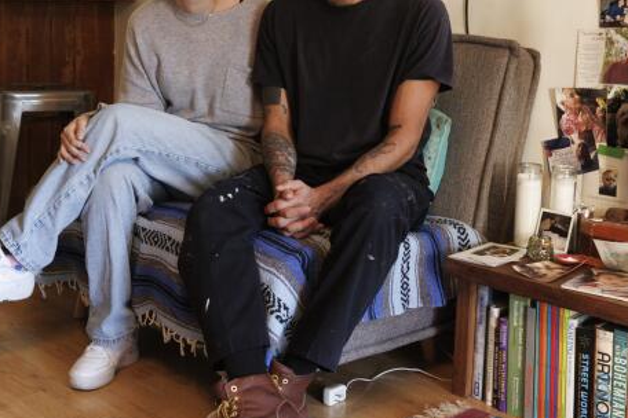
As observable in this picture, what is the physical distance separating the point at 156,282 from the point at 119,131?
375 millimetres

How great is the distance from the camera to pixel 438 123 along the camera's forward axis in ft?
8.08

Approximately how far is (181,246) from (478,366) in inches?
29.4

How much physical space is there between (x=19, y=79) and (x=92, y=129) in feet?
4.76

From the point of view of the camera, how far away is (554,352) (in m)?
2.15

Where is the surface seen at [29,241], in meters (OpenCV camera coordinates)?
(-0.69, 0.08, 2.31)

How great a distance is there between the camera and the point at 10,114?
10.3ft

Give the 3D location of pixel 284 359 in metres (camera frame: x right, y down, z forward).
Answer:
(-0.06, 0.31, 2.04)

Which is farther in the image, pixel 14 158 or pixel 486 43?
pixel 14 158

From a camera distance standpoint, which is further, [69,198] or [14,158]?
[14,158]

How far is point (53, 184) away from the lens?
2321 millimetres

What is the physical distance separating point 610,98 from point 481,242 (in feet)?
1.55

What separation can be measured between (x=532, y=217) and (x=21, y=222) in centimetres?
125

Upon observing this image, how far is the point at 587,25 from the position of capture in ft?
7.97

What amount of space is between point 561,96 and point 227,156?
34.0 inches

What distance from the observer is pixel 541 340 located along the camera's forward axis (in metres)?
2.16

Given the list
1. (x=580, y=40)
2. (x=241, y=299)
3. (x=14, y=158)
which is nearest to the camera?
(x=241, y=299)

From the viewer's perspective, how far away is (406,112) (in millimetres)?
2275

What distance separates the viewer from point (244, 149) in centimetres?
251

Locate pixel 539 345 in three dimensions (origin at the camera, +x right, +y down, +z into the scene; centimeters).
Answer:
(49, 29, 217)

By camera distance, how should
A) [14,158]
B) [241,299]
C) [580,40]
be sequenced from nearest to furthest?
[241,299] < [580,40] < [14,158]

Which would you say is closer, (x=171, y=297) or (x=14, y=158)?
(x=171, y=297)

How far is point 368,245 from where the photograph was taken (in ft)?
6.67
